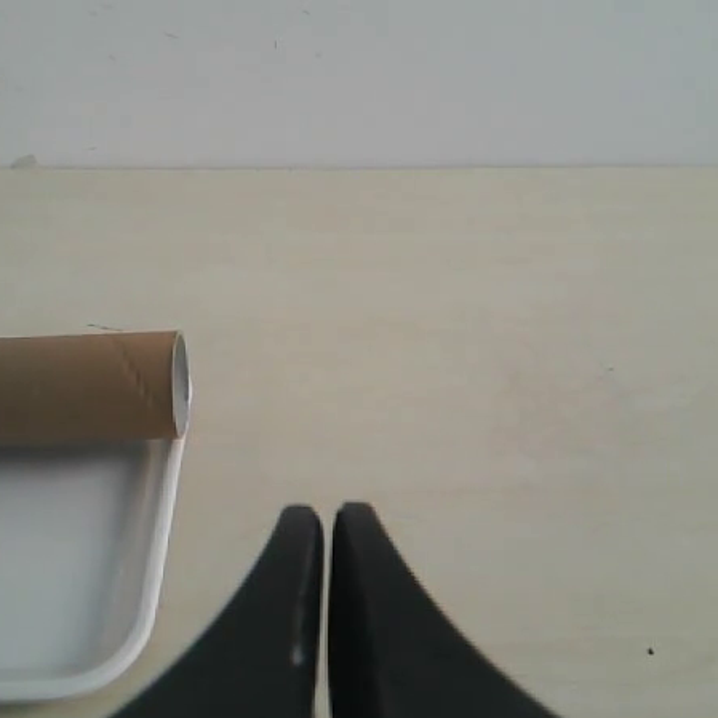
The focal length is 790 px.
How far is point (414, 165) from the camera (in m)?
0.66
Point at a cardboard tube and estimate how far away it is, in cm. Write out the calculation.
Position in the image: (55, 390)
Edge pixels: (4, 340), (9, 445)
Apparent span = sqrt((9 - 4)^2 + (445 - 340)^2) = 105 px
Physical span: about 4.7 cm
Distance from the camera = focal length * physical span / apparent span = 790 * 4.7 / 105 = 35.4 cm
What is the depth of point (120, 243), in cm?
55.6
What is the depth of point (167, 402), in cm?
35.2
